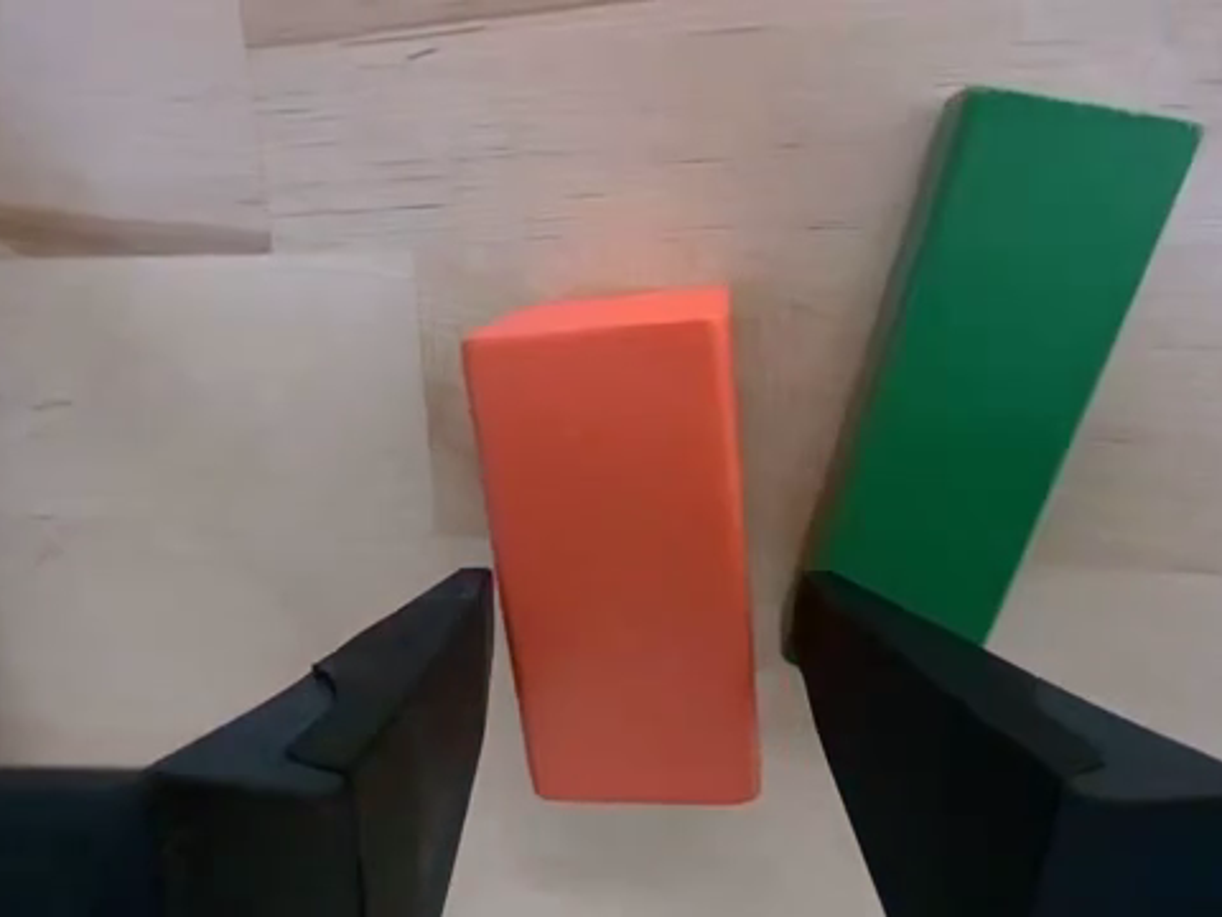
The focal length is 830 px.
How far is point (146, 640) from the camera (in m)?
0.150
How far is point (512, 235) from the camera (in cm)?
11.4
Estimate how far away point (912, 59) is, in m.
0.098
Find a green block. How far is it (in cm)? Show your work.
Pixel: (1017, 357)
Opposite edges: (894, 302), (1092, 387)
Span in the image = sqrt((1092 - 894)**2 + (387 - 302)**2) = 215 px
Real span ~ 2.5 cm
Depth = focal length * real span / span in the image = 830 * 2.5 / 215 = 9.7 cm
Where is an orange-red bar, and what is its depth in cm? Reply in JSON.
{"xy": [619, 533], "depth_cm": 8.8}
